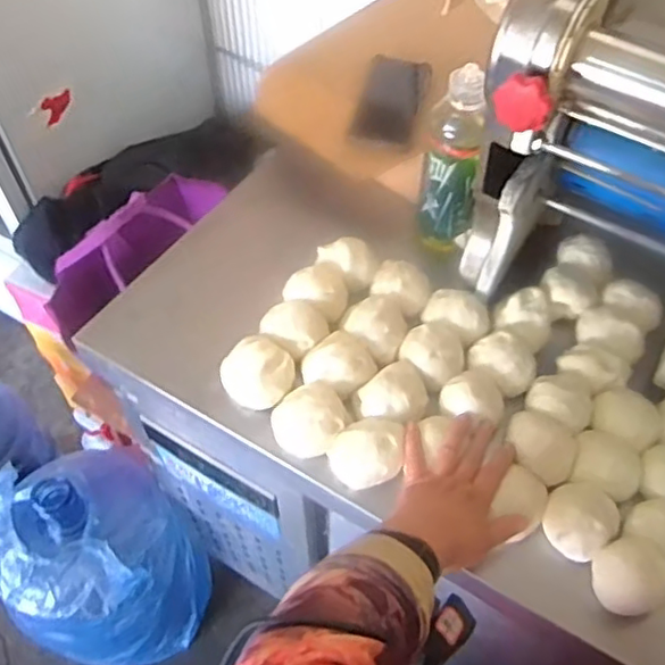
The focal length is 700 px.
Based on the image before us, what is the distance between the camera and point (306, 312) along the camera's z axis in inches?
30.28

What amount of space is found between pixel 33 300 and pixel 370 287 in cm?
75.4

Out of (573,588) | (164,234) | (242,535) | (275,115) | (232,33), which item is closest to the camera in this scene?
(573,588)

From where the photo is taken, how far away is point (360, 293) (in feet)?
2.656

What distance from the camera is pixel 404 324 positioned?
77.6 cm

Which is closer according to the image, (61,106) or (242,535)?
(242,535)

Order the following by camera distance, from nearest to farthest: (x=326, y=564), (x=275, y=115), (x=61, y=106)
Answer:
(x=326, y=564)
(x=275, y=115)
(x=61, y=106)

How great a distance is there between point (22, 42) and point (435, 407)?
935 millimetres

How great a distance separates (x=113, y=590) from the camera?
104.5 centimetres

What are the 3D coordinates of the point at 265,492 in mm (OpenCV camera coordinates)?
(-77, 188, 827)

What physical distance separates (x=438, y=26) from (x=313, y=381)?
1.646ft

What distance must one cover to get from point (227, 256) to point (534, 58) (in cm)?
46.7

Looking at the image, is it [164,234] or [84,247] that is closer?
[84,247]

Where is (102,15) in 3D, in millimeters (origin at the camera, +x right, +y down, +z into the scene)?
(-402, -559, 1287)

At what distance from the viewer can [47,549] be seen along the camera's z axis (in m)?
1.045

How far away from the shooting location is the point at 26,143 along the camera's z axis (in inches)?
49.44

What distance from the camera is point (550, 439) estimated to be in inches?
26.38

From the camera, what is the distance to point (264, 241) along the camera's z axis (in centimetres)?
89.9

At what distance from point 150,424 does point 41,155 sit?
65.6cm

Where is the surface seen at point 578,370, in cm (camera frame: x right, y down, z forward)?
(26.2, 4.0, 72.7)

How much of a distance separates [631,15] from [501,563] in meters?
0.512

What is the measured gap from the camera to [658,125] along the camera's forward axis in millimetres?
568

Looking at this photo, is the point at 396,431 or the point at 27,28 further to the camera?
the point at 27,28
